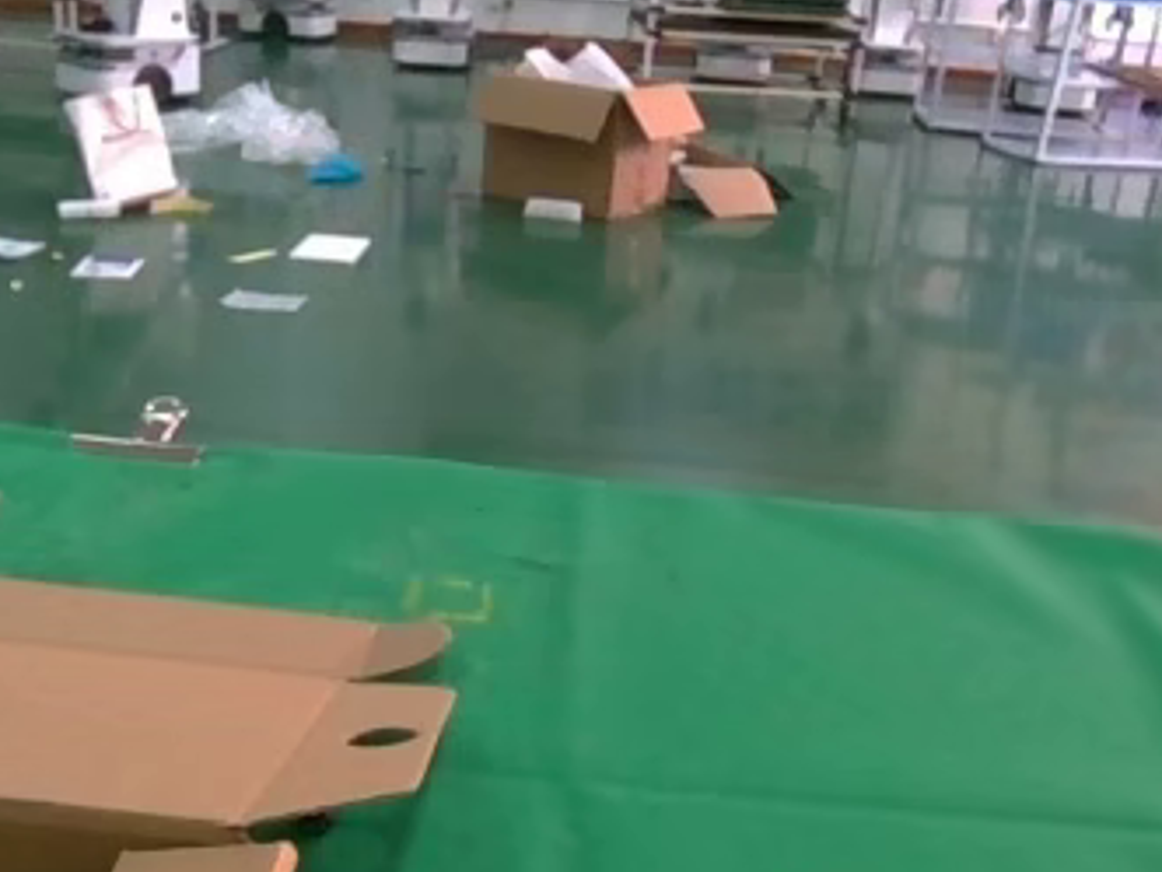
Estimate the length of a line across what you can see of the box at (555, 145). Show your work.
Physical size ≈ 57.0 cm
Edges: (485, 141), (670, 154)
Size in pixels = √((670 - 485)² + (154 - 141)²) = 185 px
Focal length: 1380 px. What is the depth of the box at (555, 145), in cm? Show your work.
Depth = focal length · physical size / size in pixels = 1380 · 57.0 / 185 = 425.2 cm
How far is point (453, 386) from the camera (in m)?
2.96
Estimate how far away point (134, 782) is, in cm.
42.2
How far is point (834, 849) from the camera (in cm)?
48.3
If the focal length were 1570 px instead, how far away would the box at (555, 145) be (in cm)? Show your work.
Depth = focal length · physical size / size in pixels = 1570 · 57.0 / 185 = 483.7 cm
